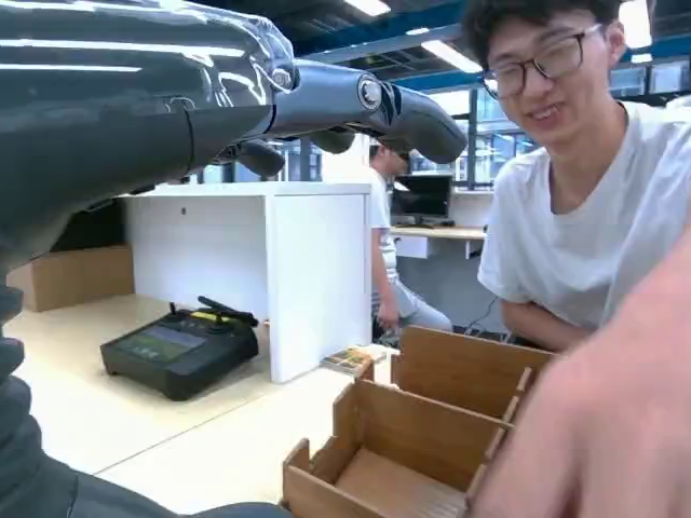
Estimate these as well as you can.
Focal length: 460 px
<question>Which of these is closer to the viewer: the spot at (441, 359) or the spot at (528, 378)?</question>
<answer>the spot at (528, 378)</answer>
<question>Could you estimate how far the spot at (501, 412) is from the camera, in centimetres?</question>
<answer>30.3 cm</answer>
<question>Between the spot at (449, 355) and the spot at (281, 378), which is nearer the lens?</question>
<answer>the spot at (449, 355)</answer>
<question>Now find how far the spot at (281, 378) is from the spot at (441, 359). In centimetres, please.</question>
<answer>28.3 cm</answer>
